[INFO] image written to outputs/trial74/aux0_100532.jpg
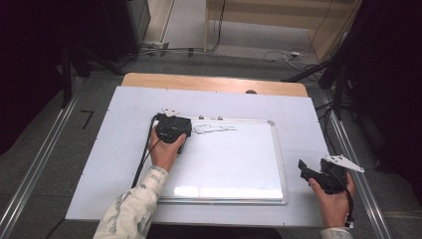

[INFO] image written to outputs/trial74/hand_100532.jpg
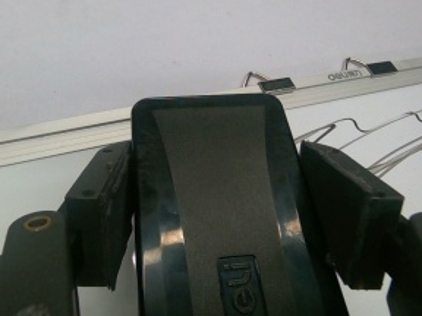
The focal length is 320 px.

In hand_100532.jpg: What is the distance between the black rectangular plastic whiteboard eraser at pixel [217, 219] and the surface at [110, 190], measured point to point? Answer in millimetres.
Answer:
27 mm
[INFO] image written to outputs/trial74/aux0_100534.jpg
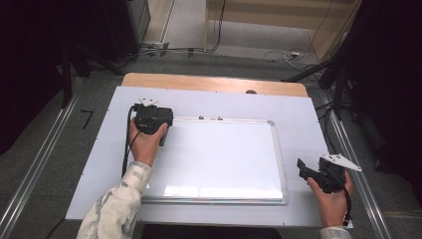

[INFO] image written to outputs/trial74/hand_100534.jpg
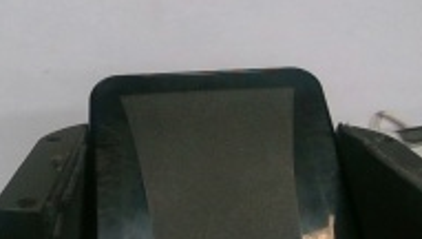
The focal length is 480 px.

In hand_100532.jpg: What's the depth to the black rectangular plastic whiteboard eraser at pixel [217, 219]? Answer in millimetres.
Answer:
80 mm
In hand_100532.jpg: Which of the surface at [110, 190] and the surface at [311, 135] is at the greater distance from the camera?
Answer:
the surface at [311, 135]
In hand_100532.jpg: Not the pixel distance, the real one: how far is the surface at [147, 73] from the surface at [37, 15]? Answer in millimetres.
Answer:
78 mm
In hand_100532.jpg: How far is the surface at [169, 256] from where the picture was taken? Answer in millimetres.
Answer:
73 mm
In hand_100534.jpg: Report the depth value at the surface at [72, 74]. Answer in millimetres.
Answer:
222 mm
